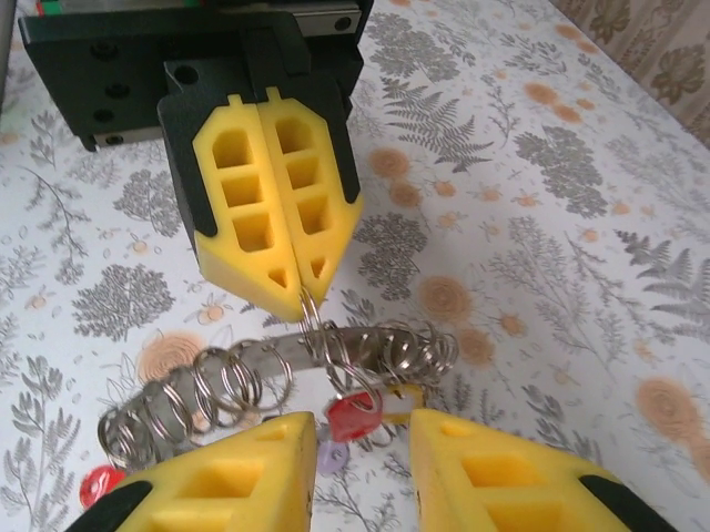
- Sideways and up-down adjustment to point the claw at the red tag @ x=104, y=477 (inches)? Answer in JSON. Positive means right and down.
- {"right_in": -5.3, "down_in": 5.0}
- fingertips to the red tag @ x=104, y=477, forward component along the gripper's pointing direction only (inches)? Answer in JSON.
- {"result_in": 3.5}
